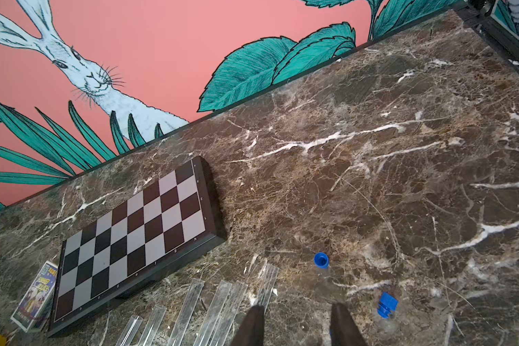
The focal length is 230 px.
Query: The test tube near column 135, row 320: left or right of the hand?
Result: Left
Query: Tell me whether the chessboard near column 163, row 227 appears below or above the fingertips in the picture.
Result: Above
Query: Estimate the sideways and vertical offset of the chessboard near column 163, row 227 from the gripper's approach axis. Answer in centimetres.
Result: Left: 19.2 centimetres, down: 11.4 centimetres
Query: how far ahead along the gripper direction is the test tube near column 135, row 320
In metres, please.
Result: 0.142 metres
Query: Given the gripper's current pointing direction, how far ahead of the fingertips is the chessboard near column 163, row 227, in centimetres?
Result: 20.9 centimetres
